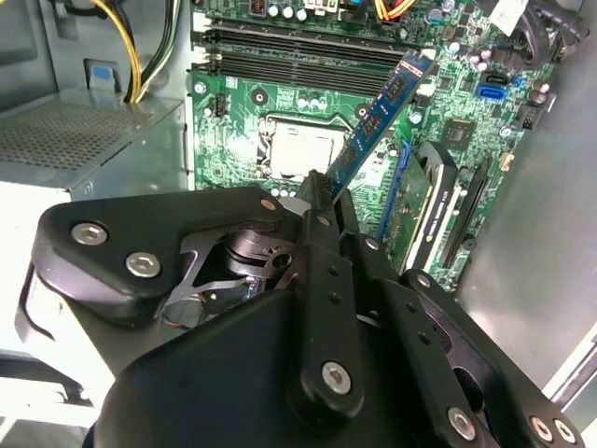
Estimate the distance from the camera to the point at <285, 305>. -> 87 millimetres
What's the z-distance of the point at <508, 130> from the camera? -> 263 millimetres
I'm wondering how far the point at <254, 271> is from the point at <285, 305>. -> 29 millimetres
Let me know the depth of the point at <176, 75>. -> 272 millimetres
Distance, the point at <465, 88> to the point at <508, 130>? -> 46 millimetres
Is it the case that the point at <465, 88> lies farther from the camera than the point at <254, 271>? Reply YES or NO. -> YES
Could you tell me how far apart the point at <534, 19> and the point at <176, 75> really are? -> 225 millimetres
Compared with the point at <268, 252>, is the point at <534, 19> closer to the camera? Reply YES or NO. -> NO
